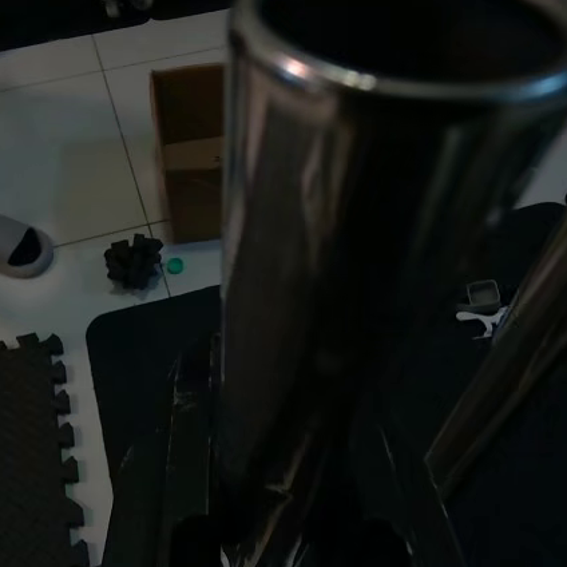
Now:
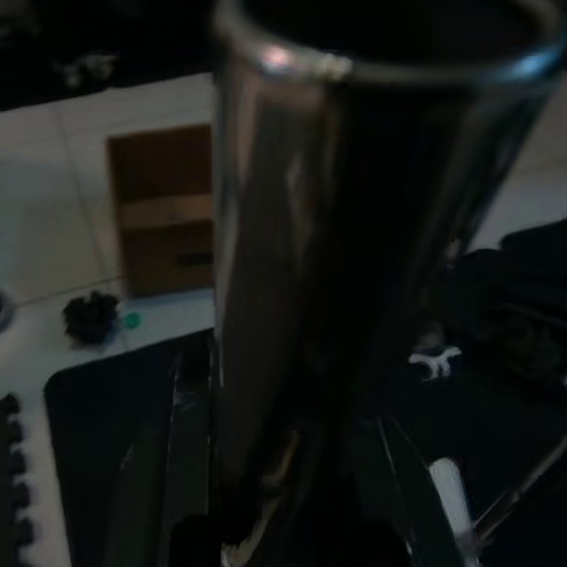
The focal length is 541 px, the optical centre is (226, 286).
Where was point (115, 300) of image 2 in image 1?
[159, 244]
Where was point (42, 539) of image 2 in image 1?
[86, 478]
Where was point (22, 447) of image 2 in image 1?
[65, 388]
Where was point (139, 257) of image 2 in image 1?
[185, 200]
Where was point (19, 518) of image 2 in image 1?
[64, 457]
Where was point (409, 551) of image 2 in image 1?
on the gripper
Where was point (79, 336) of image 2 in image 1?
[121, 280]
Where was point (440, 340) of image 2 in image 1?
[495, 298]
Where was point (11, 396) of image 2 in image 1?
[54, 338]
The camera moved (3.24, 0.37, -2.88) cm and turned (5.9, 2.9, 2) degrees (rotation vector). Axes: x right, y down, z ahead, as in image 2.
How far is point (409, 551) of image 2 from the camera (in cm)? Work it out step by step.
Same point in image 1: it moves with the camera, so can't triangulate
Estimated depth: about 6.1 cm
